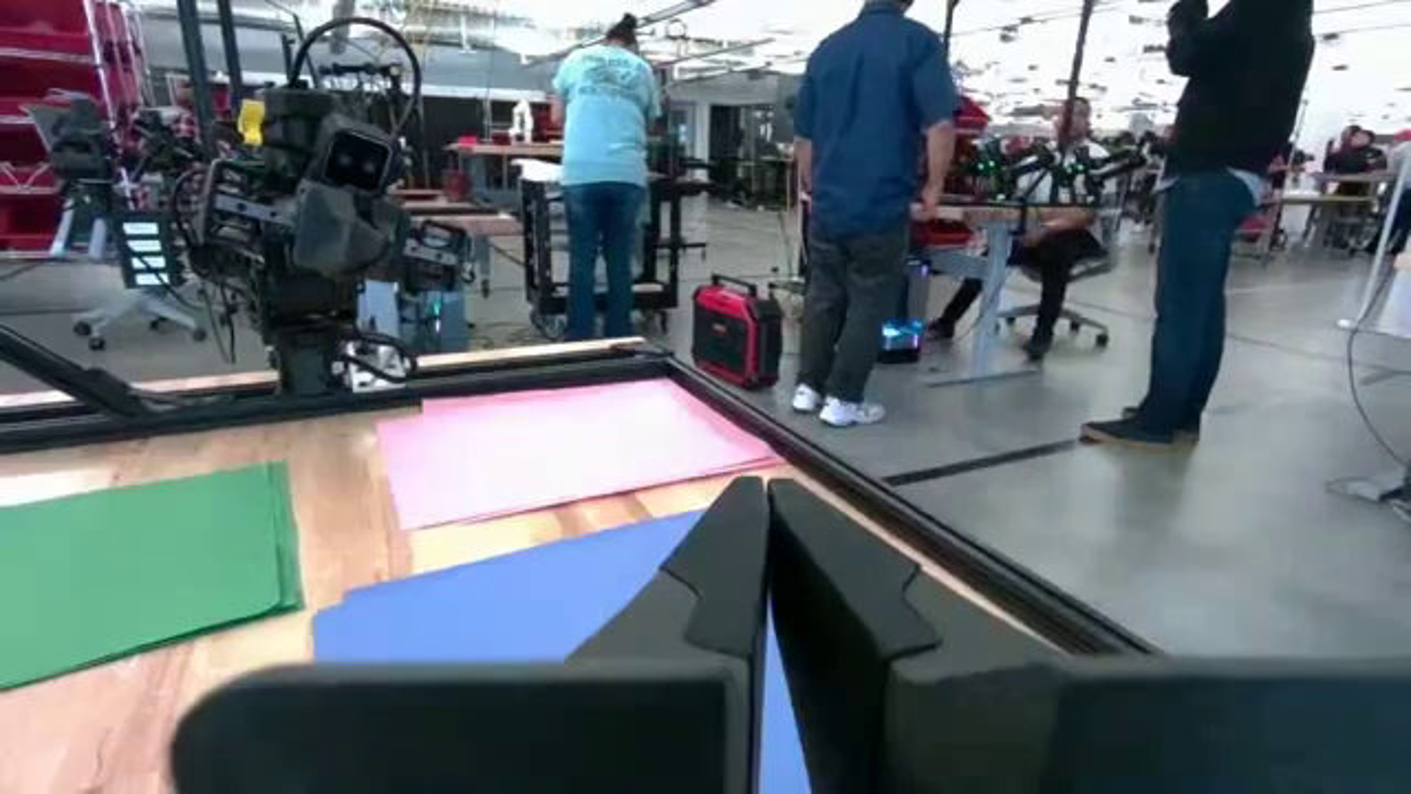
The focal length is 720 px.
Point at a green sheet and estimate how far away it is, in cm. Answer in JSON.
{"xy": [144, 563], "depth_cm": 43.1}
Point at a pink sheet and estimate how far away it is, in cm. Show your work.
Position in the image: (501, 453)
Opposite edges: (389, 471), (719, 416)
Size in the image = √((719 − 389)² + (471 − 416)²) = 335 px
Actual size ≈ 30.0 cm
Depth = focal length × actual size / size in the image = 720 × 30.0 / 335 = 64.5 cm
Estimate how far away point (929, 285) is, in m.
3.35
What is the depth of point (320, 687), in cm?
3.3
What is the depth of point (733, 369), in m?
2.96
